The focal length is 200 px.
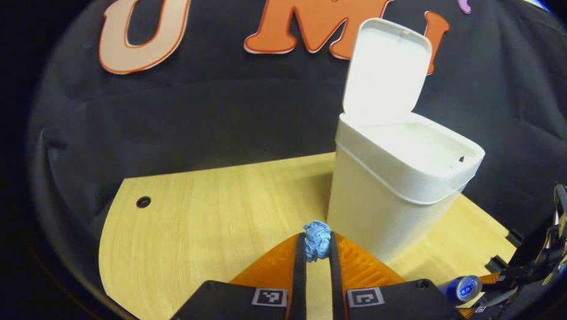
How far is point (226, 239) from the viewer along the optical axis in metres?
0.370

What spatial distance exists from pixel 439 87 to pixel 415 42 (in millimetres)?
529

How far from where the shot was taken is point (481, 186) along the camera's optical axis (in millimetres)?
471

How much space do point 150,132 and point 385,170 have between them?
0.532 metres

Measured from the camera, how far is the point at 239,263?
31.9cm

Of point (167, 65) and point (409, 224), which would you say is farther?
point (167, 65)

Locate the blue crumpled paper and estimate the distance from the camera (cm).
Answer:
(317, 238), 12.6 cm

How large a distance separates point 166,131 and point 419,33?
86.7cm

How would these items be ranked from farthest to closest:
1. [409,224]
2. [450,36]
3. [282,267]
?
[450,36], [409,224], [282,267]

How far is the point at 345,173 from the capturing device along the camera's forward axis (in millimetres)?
283

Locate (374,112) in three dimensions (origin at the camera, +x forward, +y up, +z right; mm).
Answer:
(330, 102, 170)

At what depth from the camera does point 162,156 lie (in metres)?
0.482

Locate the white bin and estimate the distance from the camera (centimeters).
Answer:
[396, 198], 18.7 centimeters

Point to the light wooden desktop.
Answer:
[202,228]

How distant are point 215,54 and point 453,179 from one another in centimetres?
49.0

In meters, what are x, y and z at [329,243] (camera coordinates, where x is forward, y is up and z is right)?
(0.122, -0.066, 0.030)

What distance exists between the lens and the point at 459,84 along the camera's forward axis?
51.0 centimetres

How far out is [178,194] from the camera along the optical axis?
1.576 feet

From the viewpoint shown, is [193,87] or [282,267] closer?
[282,267]

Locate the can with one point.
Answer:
(463, 288)

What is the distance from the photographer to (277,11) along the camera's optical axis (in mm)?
308
